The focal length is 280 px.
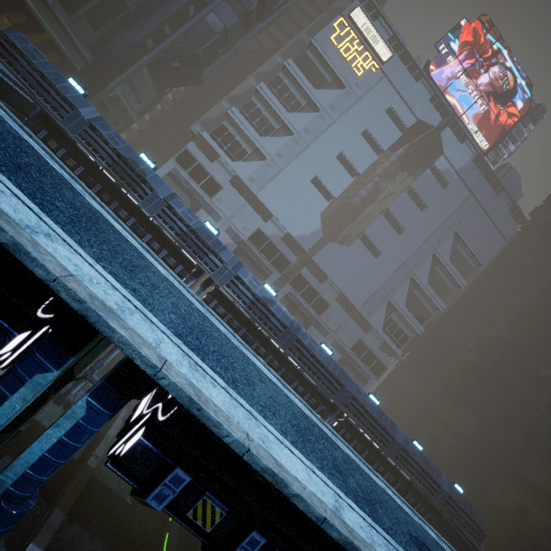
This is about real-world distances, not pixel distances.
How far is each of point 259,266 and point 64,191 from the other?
39.0 meters

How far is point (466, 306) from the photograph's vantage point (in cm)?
5384

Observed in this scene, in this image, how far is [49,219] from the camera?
339 centimetres

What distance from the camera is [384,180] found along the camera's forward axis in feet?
259

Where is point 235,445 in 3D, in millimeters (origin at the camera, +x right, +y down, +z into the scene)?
(-415, 1761, 2854)

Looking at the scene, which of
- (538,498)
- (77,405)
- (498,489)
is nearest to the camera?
(77,405)

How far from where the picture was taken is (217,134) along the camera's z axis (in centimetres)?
4238

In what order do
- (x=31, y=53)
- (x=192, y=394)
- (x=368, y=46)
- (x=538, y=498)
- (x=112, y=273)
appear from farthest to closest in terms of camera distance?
(x=368, y=46) > (x=538, y=498) > (x=31, y=53) > (x=112, y=273) > (x=192, y=394)

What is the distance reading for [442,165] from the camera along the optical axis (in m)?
49.0

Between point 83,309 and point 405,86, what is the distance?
6024 centimetres

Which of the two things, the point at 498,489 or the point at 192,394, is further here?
the point at 498,489

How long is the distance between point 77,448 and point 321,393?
18614 mm

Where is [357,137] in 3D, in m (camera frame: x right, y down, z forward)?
(13.71, -23.04, 45.94)

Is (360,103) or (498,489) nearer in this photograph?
(498,489)

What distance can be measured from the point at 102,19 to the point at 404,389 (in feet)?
231

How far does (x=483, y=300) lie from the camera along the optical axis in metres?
52.5

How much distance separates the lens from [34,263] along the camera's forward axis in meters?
2.44

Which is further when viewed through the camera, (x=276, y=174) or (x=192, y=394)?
(x=276, y=174)

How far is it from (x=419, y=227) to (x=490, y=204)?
15379 mm

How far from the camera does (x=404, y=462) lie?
817 inches

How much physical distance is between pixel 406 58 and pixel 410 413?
6164cm

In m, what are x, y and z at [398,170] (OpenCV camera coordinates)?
(32.26, -27.50, 72.44)

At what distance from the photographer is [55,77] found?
1568cm
